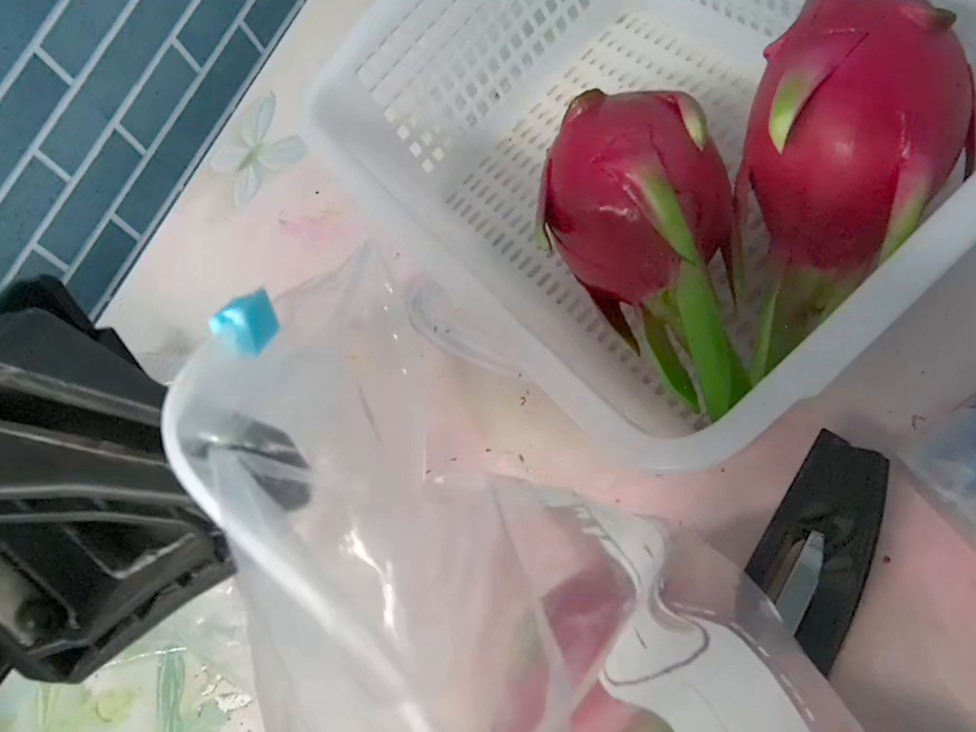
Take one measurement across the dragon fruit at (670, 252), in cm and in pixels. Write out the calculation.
True size: about 8.3 cm
Edges: (564, 259), (738, 248)
Apparent size = sqrt((738 - 564)^2 + (259 - 248)^2) = 174 px
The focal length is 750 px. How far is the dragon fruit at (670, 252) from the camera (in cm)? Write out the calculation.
Depth = focal length * true size / apparent size = 750 * 8.3 / 174 = 35.8 cm
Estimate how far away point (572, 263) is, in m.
0.390
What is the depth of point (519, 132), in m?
0.518
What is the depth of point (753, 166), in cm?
35.3
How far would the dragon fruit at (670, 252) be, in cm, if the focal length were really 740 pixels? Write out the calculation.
Depth = focal length * true size / apparent size = 740 * 8.3 / 174 = 35.3 cm
